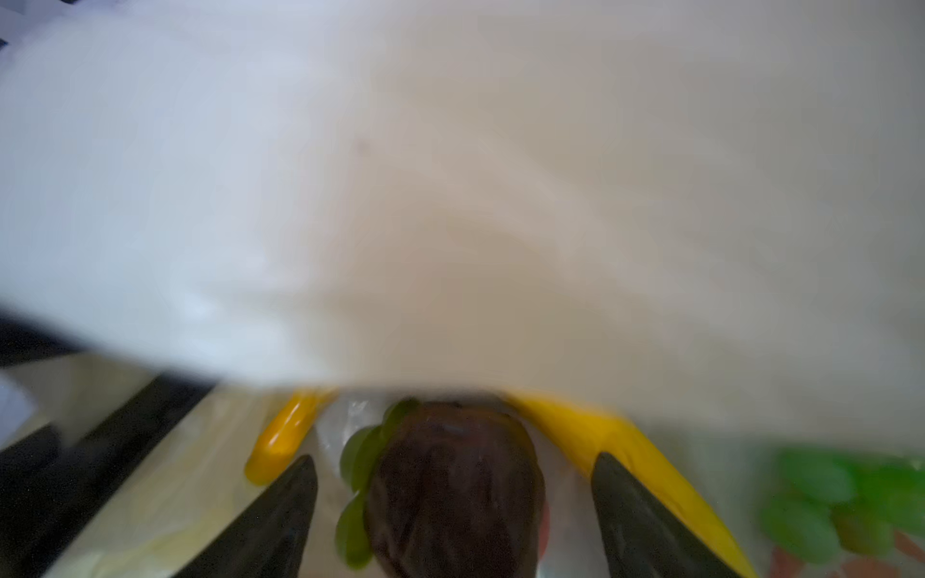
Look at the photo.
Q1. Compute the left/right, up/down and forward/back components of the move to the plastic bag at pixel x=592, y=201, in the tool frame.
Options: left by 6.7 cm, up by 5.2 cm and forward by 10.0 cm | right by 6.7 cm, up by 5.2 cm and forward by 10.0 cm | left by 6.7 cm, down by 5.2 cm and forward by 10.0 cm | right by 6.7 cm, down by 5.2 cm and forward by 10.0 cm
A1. right by 6.7 cm, up by 5.2 cm and forward by 10.0 cm

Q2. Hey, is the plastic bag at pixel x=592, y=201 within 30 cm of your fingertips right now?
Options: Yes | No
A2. Yes

